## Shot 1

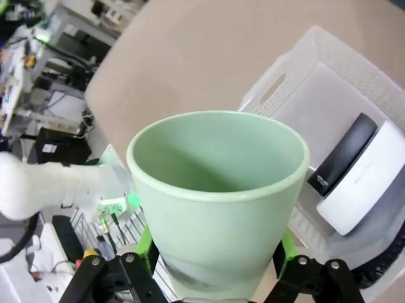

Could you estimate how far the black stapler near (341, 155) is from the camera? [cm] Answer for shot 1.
23.3 centimetres

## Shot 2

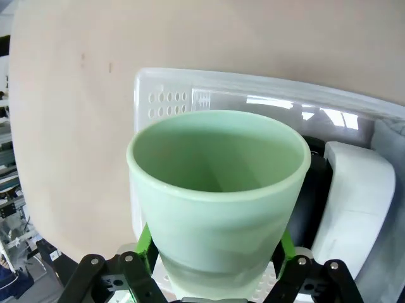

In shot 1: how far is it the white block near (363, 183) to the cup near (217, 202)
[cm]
20.8 centimetres

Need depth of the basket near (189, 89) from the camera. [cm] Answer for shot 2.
21.3 centimetres

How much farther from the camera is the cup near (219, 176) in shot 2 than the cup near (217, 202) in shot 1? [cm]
7.3 centimetres

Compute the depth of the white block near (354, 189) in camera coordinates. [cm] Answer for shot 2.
12.0 centimetres

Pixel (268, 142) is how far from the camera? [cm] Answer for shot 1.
11.5 centimetres

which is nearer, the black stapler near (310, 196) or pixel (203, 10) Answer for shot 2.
The black stapler near (310, 196)

